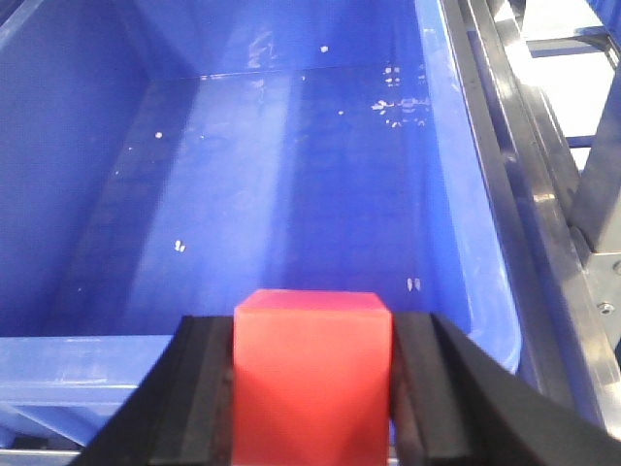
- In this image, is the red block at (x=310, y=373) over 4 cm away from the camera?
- yep
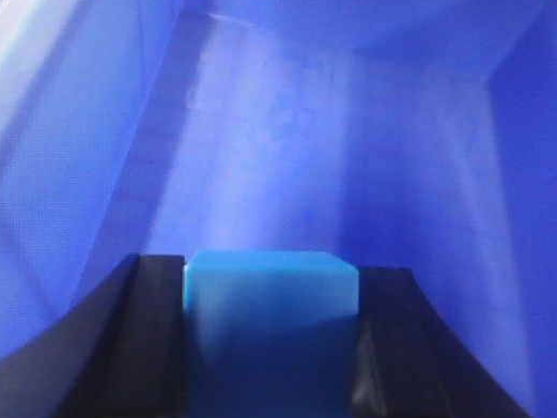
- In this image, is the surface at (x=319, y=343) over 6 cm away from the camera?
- yep
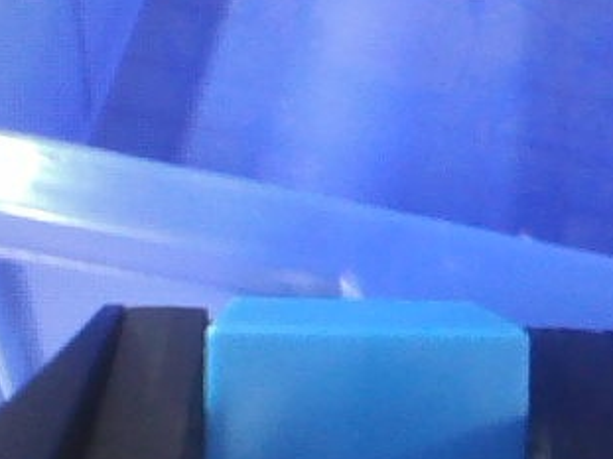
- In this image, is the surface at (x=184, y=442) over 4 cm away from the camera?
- yep
